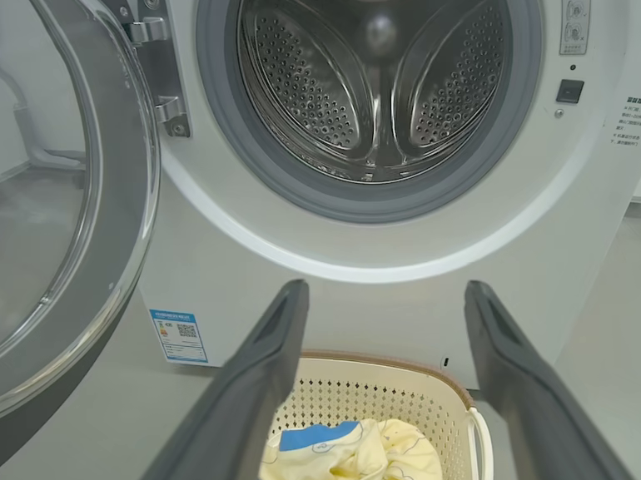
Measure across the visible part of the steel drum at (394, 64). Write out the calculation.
Real size ≈ 25.9 cm
Opposite edges: (241, 60), (502, 67)
Apparent size = √((502 - 241)² + (67 - 60)²) = 261 px
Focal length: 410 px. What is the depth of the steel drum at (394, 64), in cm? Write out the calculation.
Distance from the camera = focal length · real size / apparent size = 410 · 25.9 / 261 = 40.7 cm
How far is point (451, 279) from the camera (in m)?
0.506
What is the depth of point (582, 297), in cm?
51.1
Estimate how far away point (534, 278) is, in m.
0.498
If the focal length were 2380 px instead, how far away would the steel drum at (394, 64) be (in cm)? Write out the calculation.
Distance from the camera = focal length · real size / apparent size = 2380 · 25.9 / 261 = 236.2 cm
